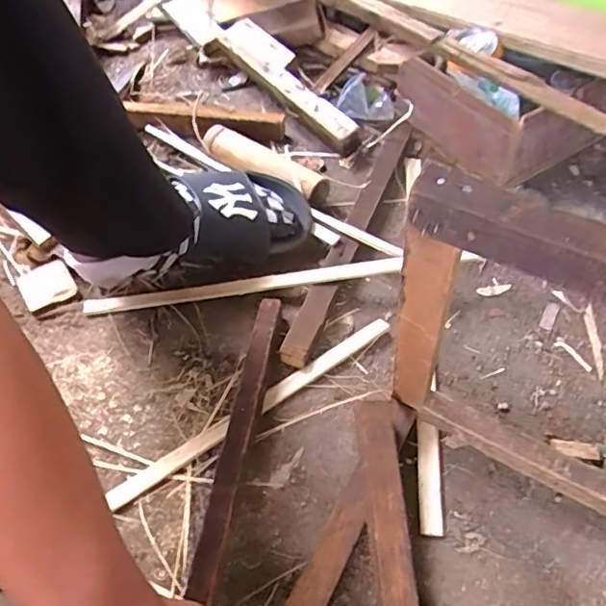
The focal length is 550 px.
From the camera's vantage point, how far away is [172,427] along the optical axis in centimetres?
54.1

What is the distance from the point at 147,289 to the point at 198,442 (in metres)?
0.209

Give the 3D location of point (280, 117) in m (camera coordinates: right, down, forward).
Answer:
(-0.032, -0.266, 0.786)

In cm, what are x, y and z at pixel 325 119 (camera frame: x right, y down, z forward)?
(3.1, -25.3, 75.5)

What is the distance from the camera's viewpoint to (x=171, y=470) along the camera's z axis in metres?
0.515

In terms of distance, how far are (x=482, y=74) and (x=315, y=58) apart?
1.230 ft

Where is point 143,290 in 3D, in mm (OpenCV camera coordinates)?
(-188, -14, 646)

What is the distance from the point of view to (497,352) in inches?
22.76

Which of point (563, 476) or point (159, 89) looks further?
point (159, 89)

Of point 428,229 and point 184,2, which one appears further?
point 184,2

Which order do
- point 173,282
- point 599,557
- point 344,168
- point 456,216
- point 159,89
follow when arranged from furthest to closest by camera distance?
point 159,89 → point 344,168 → point 173,282 → point 599,557 → point 456,216

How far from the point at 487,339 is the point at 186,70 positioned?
66.0 centimetres

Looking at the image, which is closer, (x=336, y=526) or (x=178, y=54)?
(x=336, y=526)

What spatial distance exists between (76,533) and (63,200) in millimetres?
261

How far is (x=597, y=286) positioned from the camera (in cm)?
26.3

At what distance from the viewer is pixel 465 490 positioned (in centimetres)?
49.3

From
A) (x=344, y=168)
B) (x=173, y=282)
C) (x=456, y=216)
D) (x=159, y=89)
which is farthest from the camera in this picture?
(x=159, y=89)

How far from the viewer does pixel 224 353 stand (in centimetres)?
58.7

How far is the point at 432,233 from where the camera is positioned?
293 mm

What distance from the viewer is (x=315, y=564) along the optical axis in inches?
17.33

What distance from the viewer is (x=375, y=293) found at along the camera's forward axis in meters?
0.632

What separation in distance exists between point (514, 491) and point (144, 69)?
0.832 m

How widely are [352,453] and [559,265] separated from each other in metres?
0.305
